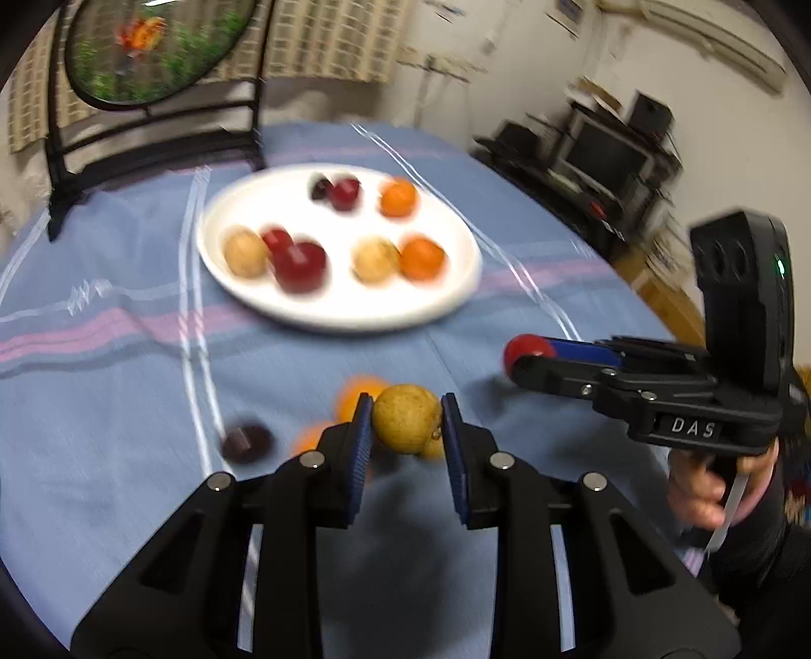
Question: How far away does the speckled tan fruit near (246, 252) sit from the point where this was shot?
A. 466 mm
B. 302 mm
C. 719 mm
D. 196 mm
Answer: D

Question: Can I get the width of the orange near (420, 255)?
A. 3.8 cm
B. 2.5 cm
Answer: A

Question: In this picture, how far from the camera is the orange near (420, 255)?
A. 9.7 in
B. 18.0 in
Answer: A

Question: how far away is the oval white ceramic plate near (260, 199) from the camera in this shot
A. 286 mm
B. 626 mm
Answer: A

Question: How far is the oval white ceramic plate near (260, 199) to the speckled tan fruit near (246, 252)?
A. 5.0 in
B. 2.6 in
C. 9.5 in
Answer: A

